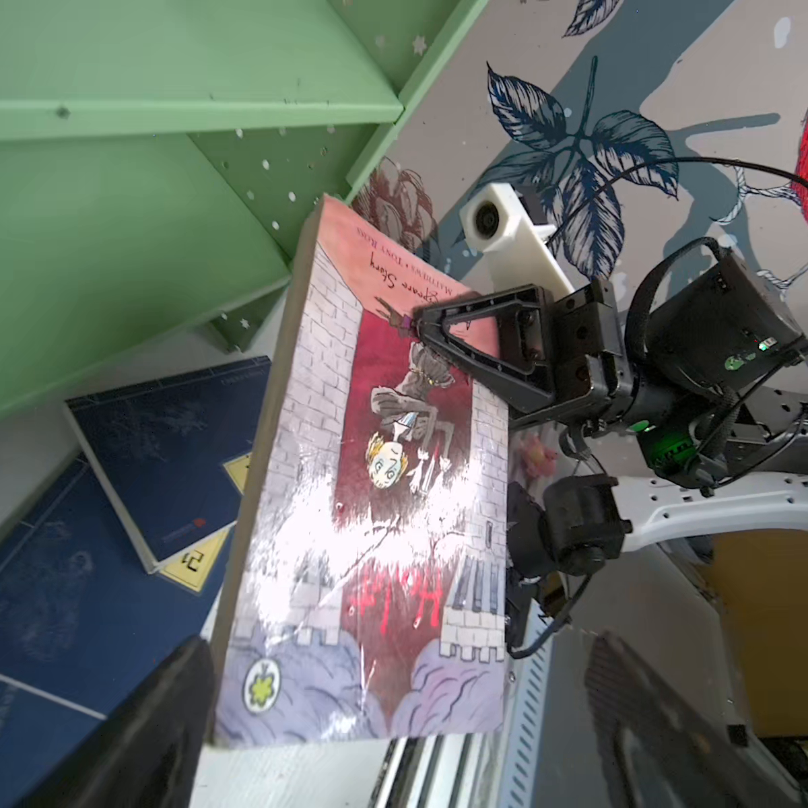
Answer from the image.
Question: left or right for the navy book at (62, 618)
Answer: Left

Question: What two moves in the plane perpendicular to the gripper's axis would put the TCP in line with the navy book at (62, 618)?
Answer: Left 19.7 cm, then down 14.2 cm

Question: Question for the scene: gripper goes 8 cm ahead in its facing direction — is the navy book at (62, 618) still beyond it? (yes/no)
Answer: Yes

